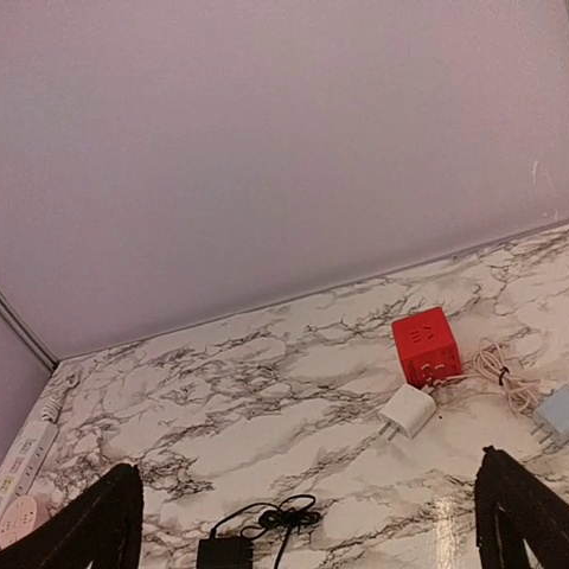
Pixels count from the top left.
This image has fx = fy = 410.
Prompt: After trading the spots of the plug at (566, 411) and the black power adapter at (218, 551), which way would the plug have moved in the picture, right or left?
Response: left

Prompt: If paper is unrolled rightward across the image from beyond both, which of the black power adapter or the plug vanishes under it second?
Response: the plug

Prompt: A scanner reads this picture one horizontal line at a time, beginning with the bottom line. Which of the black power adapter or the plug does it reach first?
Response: the black power adapter

